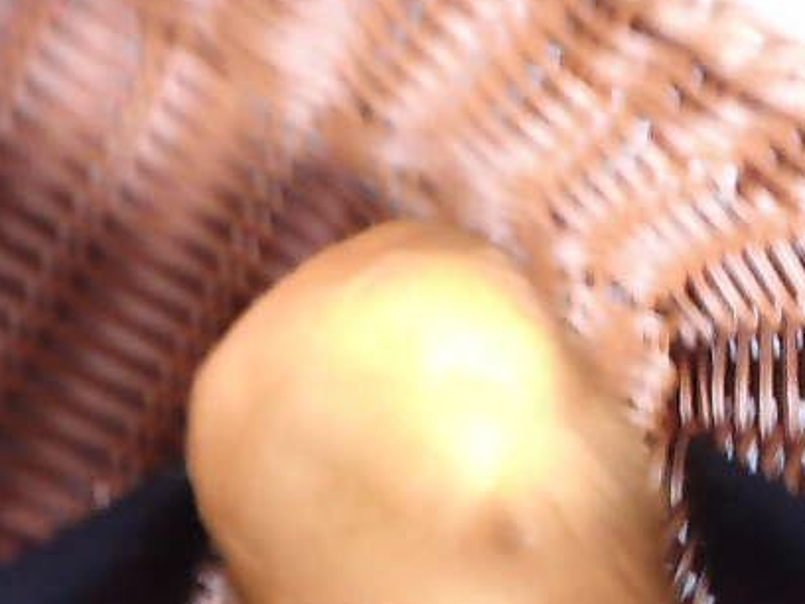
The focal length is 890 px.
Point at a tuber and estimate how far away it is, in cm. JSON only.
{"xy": [439, 486], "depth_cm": 9.5}
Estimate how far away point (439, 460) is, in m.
0.095
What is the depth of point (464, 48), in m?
0.184
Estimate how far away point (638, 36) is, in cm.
16.1
